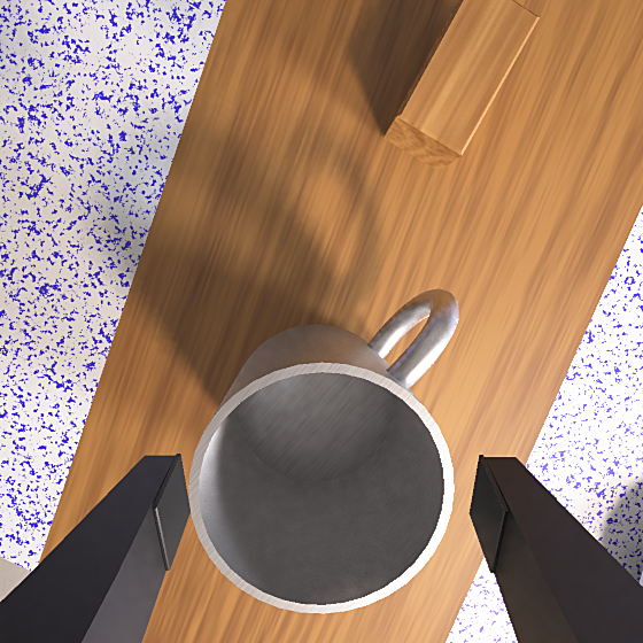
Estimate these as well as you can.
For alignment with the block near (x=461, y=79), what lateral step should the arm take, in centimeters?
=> right 5.1cm
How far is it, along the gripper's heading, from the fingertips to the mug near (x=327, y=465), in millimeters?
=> 99mm
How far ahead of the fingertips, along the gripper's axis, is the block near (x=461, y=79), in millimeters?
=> 123mm
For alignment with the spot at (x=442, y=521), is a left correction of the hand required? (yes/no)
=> no
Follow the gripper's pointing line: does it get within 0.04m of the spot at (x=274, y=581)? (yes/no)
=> no
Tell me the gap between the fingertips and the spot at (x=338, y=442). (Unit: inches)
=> 4.9in
